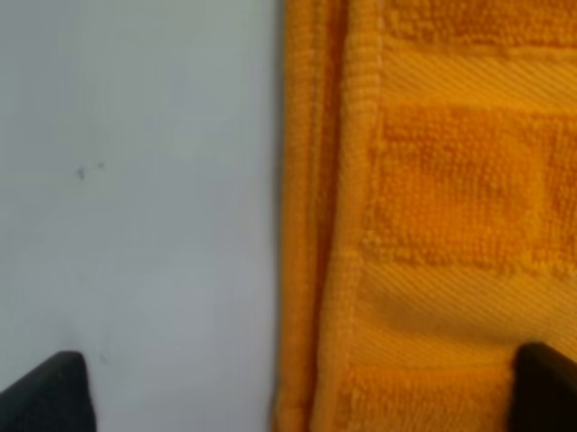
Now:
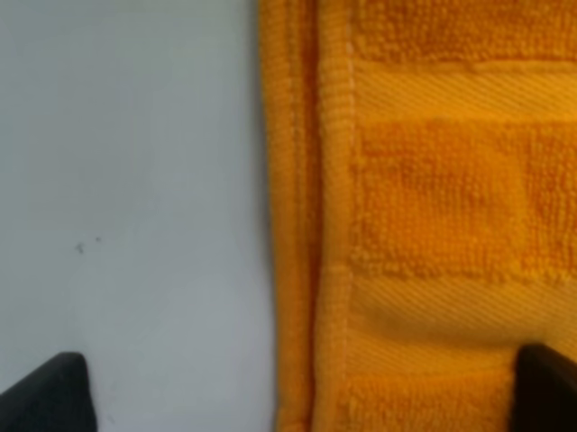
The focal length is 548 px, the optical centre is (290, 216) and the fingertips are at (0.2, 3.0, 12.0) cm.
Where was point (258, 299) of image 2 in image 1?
[261, 277]
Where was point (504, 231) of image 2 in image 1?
[519, 224]
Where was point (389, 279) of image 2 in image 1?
[400, 265]
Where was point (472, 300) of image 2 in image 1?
[482, 290]
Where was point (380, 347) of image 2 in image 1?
[385, 339]
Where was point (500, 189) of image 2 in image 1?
[520, 181]
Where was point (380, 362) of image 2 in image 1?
[385, 353]
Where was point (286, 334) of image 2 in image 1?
[289, 318]
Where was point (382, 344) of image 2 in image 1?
[388, 335]
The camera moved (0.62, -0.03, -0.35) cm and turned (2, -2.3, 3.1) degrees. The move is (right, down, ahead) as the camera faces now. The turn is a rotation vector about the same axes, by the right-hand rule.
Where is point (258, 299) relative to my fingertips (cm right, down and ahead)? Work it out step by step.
Match in image 1: (261, 277)
Lens distortion: small
Corrected for the turn = (261, 277) rotated by (-2, 2.3, -3.1) degrees = (287, 297)
Disparity in x = 287 - 258 = 29 px
Pixels from centre = 287 - 290 = -3 px
Depth = (focal length × move right - pixels from centre × move ahead) / disparity = (548 × 0.62 - (-3) × (-0.35)) / 29 = (339.76 - 1.05) / 29 = 338.71 / 29 = 11.7 cm
Right of the camera = (x - centre x) × depth / focal length = (258 - 290) × 11.7 / 548 = -0.7 cm
Down from the camera = (y - centre y) × depth / focal length = (299 - 216) × 11.7 / 548 = 1.8 cm
From the fingertips = (right, down, depth) - fingertips = (-0.7, 1.8, 11.7) - (0.2, 3.0, 12.0) = (-0.9, -1.2, -0.3) cm
Would closing now pinch that exact spot? maybe
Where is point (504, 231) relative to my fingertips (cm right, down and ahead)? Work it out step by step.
Match in image 1: (519, 224)
Lens distortion: small
Corrected for the turn = (519, 224) rotated by (-2, 2.3, -3.1) degrees = (546, 230)
Disparity in x = 546 - 504 = 42 px
Pixels from centre = 546 - 290 = 256 px
Depth = (focal length × move right - pixels from centre × move ahead) / disparity = (548 × 0.62 - 256 × (-0.35)) / 42 = (339.76 - (-89.6)) / 42 = 429.36 / 42 = 10.2 cm
Right of the camera = (x - centre x) × depth / focal length = (504 - 290) × 10.2 / 548 = 4.0 cm
Down from the camera = (y - centre y) × depth / focal length = (231 - 216) × 10.2 / 548 = 0.3 cm
From the fingertips = (right, down, depth) - fingertips = (4.0, 0.3, 10.2) - (0.2, 3.0, 12.0) = (3.8, -2.7, -1.8) cm
Would closing now pinch that exact spot? no
